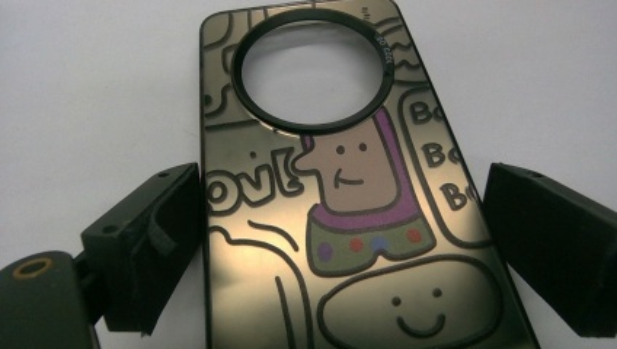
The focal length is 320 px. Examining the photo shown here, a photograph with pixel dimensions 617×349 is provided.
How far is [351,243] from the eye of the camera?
0.277 feet

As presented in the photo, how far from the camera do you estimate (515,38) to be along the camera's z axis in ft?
0.43

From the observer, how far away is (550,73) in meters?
0.12

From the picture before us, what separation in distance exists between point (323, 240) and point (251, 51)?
8.5 cm

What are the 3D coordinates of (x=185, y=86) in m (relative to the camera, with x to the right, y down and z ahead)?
(-0.047, -0.034, 0.121)

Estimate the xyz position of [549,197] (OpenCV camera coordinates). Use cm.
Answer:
(5.3, 0.5, 6.8)

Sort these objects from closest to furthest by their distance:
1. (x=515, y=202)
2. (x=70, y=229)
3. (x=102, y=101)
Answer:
(x=515, y=202) → (x=70, y=229) → (x=102, y=101)

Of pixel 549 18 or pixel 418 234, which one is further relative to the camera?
pixel 549 18

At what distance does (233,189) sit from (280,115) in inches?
1.46

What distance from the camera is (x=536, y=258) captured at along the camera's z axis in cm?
7.2

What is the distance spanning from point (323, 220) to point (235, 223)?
0.03 metres

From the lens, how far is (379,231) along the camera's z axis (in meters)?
0.09

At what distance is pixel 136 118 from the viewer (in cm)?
11.5

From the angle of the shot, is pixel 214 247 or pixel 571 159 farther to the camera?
pixel 571 159

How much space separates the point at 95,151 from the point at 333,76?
0.296ft

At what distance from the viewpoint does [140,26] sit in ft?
0.44

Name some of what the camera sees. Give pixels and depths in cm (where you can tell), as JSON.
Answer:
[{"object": "black ring", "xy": [313, 69]}, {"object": "phone case", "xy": [342, 211], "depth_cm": 8.8}]

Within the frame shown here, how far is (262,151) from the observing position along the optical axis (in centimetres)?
9.7
